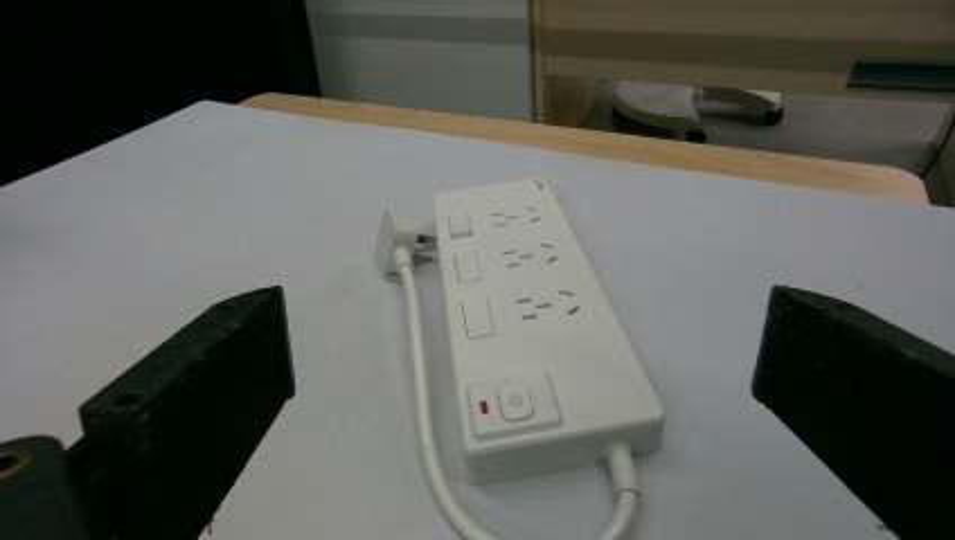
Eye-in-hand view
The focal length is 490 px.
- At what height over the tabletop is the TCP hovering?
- about 12.8 cm
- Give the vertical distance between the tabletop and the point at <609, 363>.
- about 2.4 cm
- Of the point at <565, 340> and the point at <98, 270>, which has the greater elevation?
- the point at <565, 340>
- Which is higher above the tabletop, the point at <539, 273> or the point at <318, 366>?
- the point at <539, 273>
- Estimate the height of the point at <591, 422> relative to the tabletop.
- about 2.4 cm
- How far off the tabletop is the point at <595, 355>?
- about 2.4 cm
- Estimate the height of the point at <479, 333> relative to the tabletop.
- about 2.5 cm
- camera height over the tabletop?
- about 20.4 cm
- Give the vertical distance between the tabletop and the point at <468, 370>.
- about 2.4 cm
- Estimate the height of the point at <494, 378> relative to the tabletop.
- about 2.4 cm
